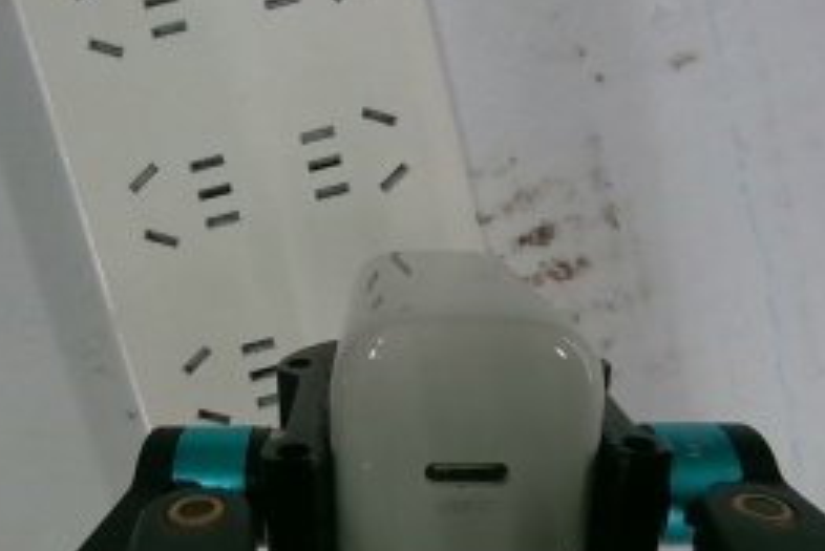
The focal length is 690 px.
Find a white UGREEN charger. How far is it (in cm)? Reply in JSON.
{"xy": [470, 395], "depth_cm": 7.6}
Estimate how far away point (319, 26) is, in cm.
15.0
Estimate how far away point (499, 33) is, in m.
0.179
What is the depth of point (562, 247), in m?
0.186
